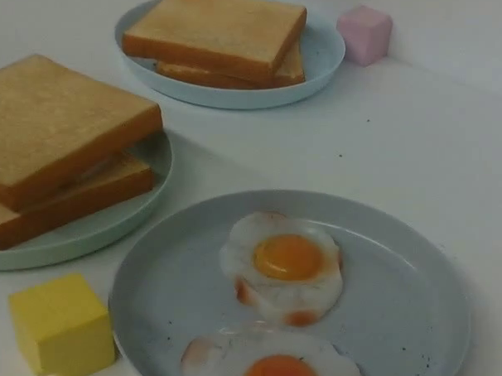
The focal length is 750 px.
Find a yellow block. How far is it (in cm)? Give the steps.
Location: (61, 320)
Edges: (18, 346), (108, 314)
Apparent size = √((108 − 18)² + (346 − 314)²) = 96 px
Actual size ≈ 4.6 cm
Distance = focal length × actual size ÷ apparent size = 750 × 4.6 ÷ 96 = 35.9 cm
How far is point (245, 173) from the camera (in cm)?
50.3
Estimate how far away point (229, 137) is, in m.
0.536
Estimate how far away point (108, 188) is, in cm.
45.0
